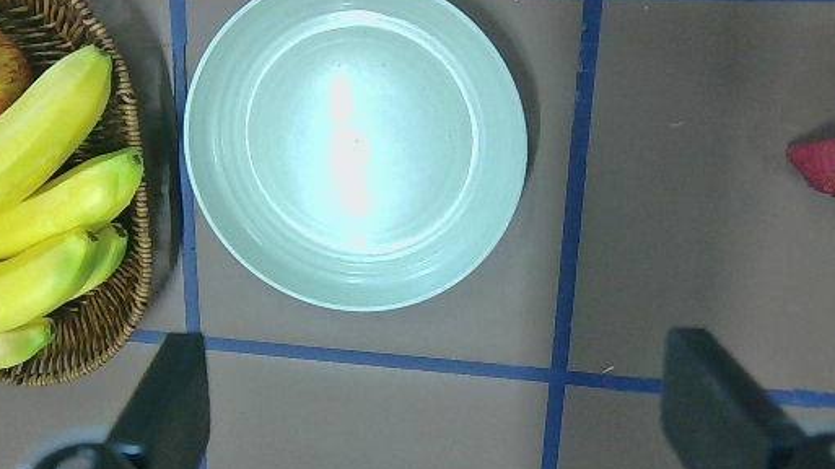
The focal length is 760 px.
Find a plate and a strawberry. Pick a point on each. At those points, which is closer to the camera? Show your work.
Plate: pixel (357, 147), depth: about 44.9 cm
Strawberry: pixel (830, 163), depth: about 39.1 cm
Compare the depths: 39.1 < 44.9
Answer: strawberry
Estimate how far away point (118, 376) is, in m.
0.528
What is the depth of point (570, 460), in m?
0.489
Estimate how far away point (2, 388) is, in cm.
54.8
